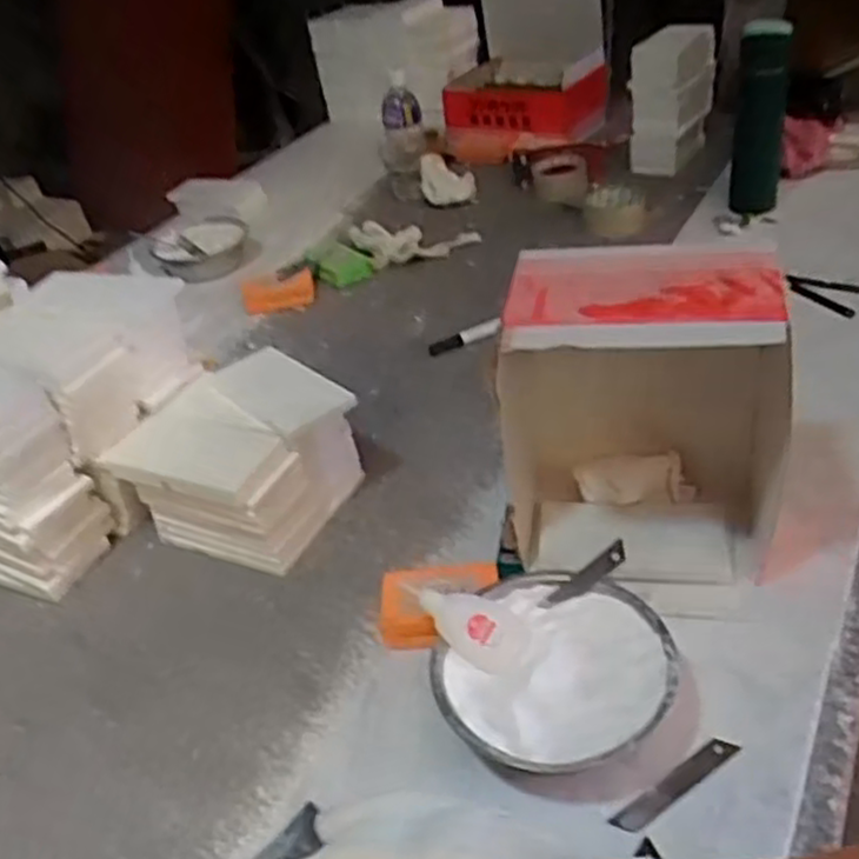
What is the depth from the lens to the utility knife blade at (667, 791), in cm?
55.4
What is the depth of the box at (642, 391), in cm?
65.8
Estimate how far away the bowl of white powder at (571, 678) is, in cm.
59.2
